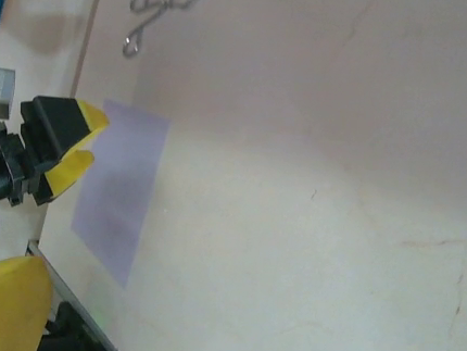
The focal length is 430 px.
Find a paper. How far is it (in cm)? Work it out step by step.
Location: (115, 196)
Edges: (98, 257), (139, 110)
Size in the image = √((139 − 98)² + (257 − 110)²) = 153 px
Real size ≈ 19.6 cm
Distance = focal length × real size ÷ size in the image = 430 × 19.6 ÷ 153 = 55.1 cm
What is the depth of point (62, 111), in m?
0.38
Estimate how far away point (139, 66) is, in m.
0.56
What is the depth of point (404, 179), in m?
0.26
